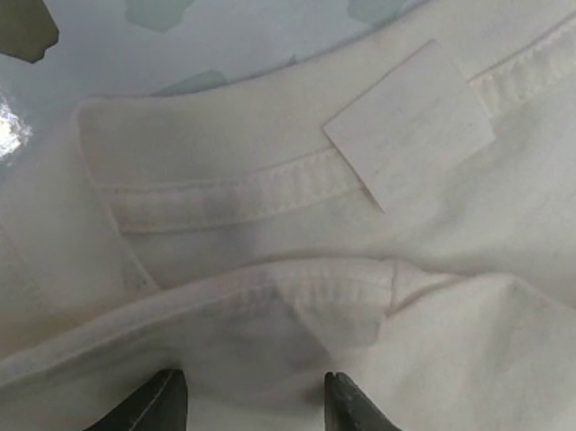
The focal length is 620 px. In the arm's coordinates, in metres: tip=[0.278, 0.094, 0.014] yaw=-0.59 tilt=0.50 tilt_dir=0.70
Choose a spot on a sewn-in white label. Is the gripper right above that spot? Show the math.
Sewn-in white label: at (420, 121)
Spot straight below the gripper: (250, 375)
Error right in the image: about 0.038 m
Error up in the image: about 0.060 m
Image right, in the arm's axes = (cos(yaw), sin(yaw)) = (cos(-0.59), sin(-0.59)) = (0.831, -0.556)
Image up, in the arm's axes = (-sin(yaw), cos(yaw)) = (0.556, 0.831)
Move = error right * image right + error up * image up = 0.038 * (0.831, -0.556) + 0.060 * (0.556, 0.831) = (0.065, 0.029) m
Goal = tip + move = (0.278, 0.094) + (0.065, 0.029) = (0.343, 0.123) m
Distance to move = sqrt(0.065^2 + 0.029^2) = 0.071 m
Lined up (within 0.02 m)? 0.071 >= 0.02, so no
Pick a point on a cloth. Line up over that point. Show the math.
Cloth: at (565, 315)
Spot straight below the gripper: (250, 375)
Error right in the image: about 0.084 m
Error up in the image: about 0.009 m
Image right, in the arm's axes = (cos(yaw), sin(yaw)) = (cos(-0.59), sin(-0.59)) = (0.831, -0.556)
Image up, in the arm's axes = (-sin(yaw), cos(yaw)) = (0.556, 0.831)
Move = error right * image right + error up * image up = 0.084 * (0.831, -0.556) + 0.009 * (0.556, 0.831) = (0.075, -0.039) m
Goal = tip + move = (0.278, 0.094) + (0.075, -0.039) = (0.353, 0.055) m
Distance to move = sqrt(0.075^2 + (-0.039)^2) = 0.085 m
Already lined up (within 0.02 m)? 0.085 >= 0.02, so no
